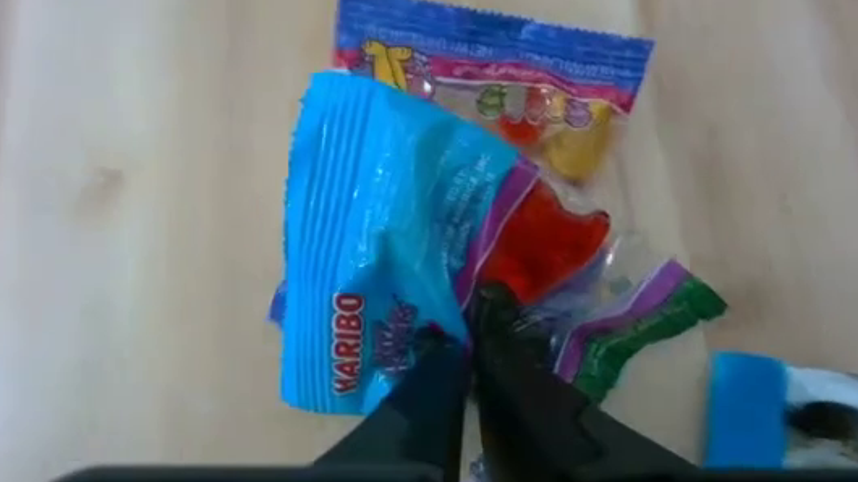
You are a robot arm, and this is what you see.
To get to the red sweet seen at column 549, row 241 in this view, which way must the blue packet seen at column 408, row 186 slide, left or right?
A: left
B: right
B: right
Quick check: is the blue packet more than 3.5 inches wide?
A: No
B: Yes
A: No
